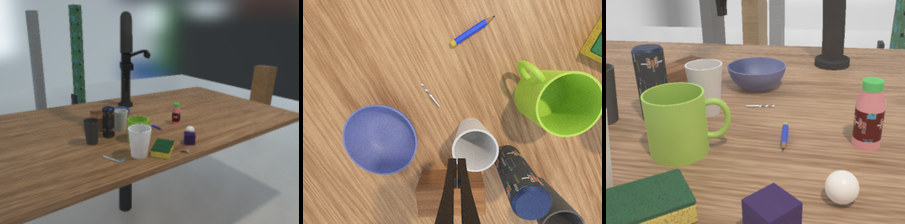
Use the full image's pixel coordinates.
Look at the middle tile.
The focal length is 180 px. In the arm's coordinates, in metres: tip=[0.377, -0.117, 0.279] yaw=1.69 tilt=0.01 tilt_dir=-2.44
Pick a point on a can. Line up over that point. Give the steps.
Can: at (522, 185)
Spot straight below the gripper: (457, 114)
Offset right in the picture ≈ 0.085 m
Offset up in the picture ≈ -0.066 m
Picture right, in the arm's axes = (cos(yaw), sin(yaw)) = (cos(1.69), sin(1.69)) = (-0.119, 0.993)
Picture up, in the arm's axes = (-sin(yaw), cos(yaw)) = (-0.993, -0.119)
Move = offset right * picture right + offset up * picture up = 0.085 * (-0.119, 0.993) + (-0.066) * (-0.993, -0.119) = (0.055, 0.092) m
Target = tip + move = (0.377, -0.117) + (0.055, 0.092) = (0.432, -0.025) m
Length of the move = sqrt(0.055^2 + 0.092^2) = 0.107 m
Lined up before moving (within 0.02 m)? 0.107 >= 0.02, so no
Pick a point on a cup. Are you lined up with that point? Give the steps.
Cup: at (474, 146)
Spot straight below the gripper: (457, 114)
Offset right in the picture ≈ 0.032 m
Offset up in the picture ≈ -0.052 m
Picture right, in the arm's axes = (cos(yaw), sin(yaw)) = (cos(1.69), sin(1.69)) = (-0.119, 0.993)
Picture up, in the arm's axes = (-sin(yaw), cos(yaw)) = (-0.993, -0.119)
Move = offset right * picture right + offset up * picture up = 0.032 * (-0.119, 0.993) + (-0.052) * (-0.993, -0.119) = (0.048, 0.038) m
Target = tip + move = (0.377, -0.117) + (0.048, 0.038) = (0.425, -0.079) m
Length of the move = sqrt(0.048^2 + 0.038^2) = 0.061 m
Lined up (within 0.02 m)? 0.061 >= 0.02, so no
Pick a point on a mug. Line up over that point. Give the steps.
Mug: at (559, 100)
Spot straight below the gripper: (457, 114)
Offset right in the picture ≈ 0.187 m
Offset up in the picture ≈ 0.026 m
Picture right, in the arm's axes = (cos(yaw), sin(yaw)) = (cos(1.69), sin(1.69)) = (-0.119, 0.993)
Picture up, in the arm's axes = (-sin(yaw), cos(yaw)) = (-0.993, -0.119)
Move = offset right * picture right + offset up * picture up = 0.187 * (-0.119, 0.993) + 0.026 * (-0.993, -0.119) = (-0.048, 0.183) m
Target = tip + move = (0.377, -0.117) + (-0.048, 0.183) = (0.329, 0.066) m
Length of the move = sqrt((-0.048)^2 + 0.183^2) = 0.189 m
Lined up before moving (within 0.02 m)? 0.189 >= 0.02, so no
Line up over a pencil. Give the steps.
Pencil: at (471, 31)
Spot straight below the gripper: (457, 114)
Offset right in the picture ≈ 0.024 m
Offset up in the picture ≈ 0.145 m
Picture right, in the arm's axes = (cos(yaw), sin(yaw)) = (cos(1.69), sin(1.69)) = (-0.119, 0.993)
Picture up, in the arm's axes = (-sin(yaw), cos(yaw)) = (-0.993, -0.119)
Move = offset right * picture right + offset up * picture up = 0.024 * (-0.119, 0.993) + 0.145 * (-0.993, -0.119) = (-0.147, 0.007) m
Target = tip + move = (0.377, -0.117) + (-0.147, 0.007) = (0.230, -0.110) m
Length of the move = sqrt((-0.147)^2 + 0.007^2) = 0.147 m
Lined up before moving (within 0.02 m)? 0.147 >= 0.02, so no
